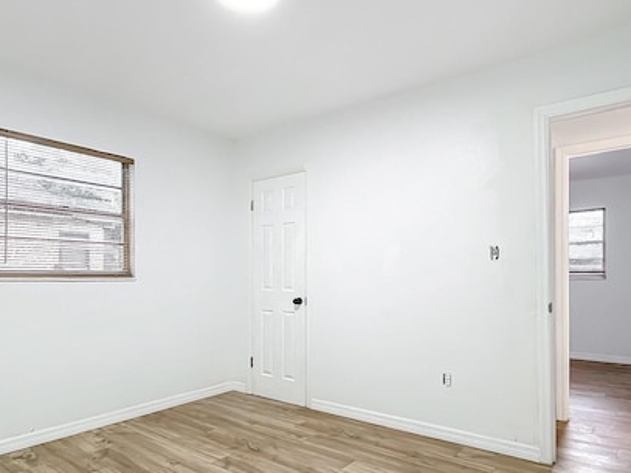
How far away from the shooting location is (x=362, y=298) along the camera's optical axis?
12.0ft

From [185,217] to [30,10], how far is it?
206 cm

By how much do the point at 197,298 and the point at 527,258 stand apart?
114 inches

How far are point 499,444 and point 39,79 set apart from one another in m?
4.14

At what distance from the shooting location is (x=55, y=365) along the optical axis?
308cm

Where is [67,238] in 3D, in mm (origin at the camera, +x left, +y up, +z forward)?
(1953, -20, 3332)

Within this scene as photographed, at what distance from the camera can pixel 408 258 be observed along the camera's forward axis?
135 inches

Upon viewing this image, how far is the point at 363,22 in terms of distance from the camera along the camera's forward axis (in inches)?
103

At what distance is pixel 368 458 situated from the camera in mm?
2768

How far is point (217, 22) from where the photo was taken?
255cm

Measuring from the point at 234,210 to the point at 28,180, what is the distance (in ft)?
6.40

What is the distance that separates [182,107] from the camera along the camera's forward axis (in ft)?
12.5

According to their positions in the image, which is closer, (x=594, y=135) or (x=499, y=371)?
(x=499, y=371)

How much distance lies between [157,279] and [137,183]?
861 millimetres

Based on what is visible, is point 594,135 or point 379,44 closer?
point 379,44

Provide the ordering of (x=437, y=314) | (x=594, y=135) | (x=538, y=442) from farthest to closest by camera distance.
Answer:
(x=594, y=135)
(x=437, y=314)
(x=538, y=442)

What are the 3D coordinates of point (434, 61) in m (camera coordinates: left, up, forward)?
(-0.79, 1.16, 3.08)

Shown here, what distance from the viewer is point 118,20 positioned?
8.27ft

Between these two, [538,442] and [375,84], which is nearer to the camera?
[538,442]

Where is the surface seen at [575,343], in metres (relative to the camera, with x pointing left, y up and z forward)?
(-3.89, -1.63, 6.60)

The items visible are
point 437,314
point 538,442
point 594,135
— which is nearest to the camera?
point 538,442

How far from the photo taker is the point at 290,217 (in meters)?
4.20

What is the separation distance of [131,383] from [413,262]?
2560 mm
